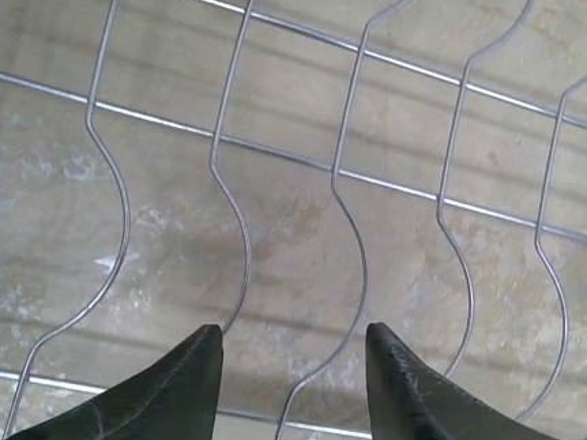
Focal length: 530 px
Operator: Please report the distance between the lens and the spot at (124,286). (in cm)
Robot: 20.4 cm.
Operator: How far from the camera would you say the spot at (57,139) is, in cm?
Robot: 20.4 cm.
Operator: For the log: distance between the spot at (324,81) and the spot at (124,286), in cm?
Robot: 11.5 cm.
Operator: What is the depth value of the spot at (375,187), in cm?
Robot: 22.3 cm.
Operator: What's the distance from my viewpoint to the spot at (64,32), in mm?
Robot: 207 mm.
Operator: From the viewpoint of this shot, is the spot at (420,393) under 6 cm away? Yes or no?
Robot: No.
